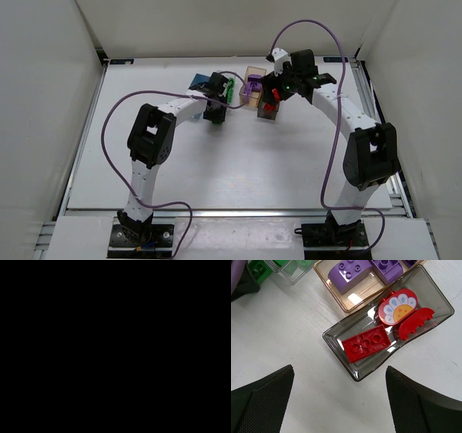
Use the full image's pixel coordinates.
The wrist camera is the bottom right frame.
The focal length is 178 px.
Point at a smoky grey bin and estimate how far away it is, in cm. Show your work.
Pixel: (351, 367)
Edges: (338, 359), (438, 287)
Span in pixels = sqrt((438 - 338)^2 + (359 - 287)^2) = 123 px
True span: about 16.0 cm
Distance = focal length * true span / span in pixels = 178 * 16.0 / 123 = 23.2 cm
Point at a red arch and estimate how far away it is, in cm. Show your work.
Pixel: (414, 322)
Edges: (398, 335), (430, 309)
Span in pixels = sqrt((430 - 398)^2 + (335 - 309)^2) = 41 px
True span: about 5.9 cm
Distance = focal length * true span / span in pixels = 178 * 5.9 / 41 = 25.6 cm
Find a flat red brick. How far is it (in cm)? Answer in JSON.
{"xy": [365, 344], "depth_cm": 25.6}
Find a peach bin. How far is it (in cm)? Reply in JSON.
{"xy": [329, 291], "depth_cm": 29.6}
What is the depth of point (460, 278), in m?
0.29
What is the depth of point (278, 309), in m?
0.30
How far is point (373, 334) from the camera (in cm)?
25.2
